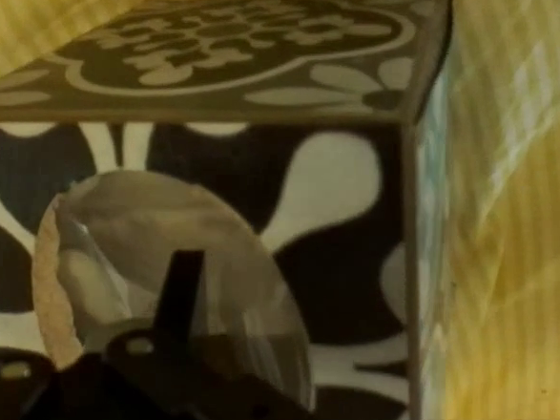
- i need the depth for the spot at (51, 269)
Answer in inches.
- 6.2 in
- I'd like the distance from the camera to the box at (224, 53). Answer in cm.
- 16.7 cm
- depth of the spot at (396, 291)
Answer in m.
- 0.135 m
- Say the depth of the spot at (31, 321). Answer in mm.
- 167 mm
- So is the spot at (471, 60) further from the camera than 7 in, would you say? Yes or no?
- Yes
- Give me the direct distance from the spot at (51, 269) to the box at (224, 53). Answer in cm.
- 6.5 cm
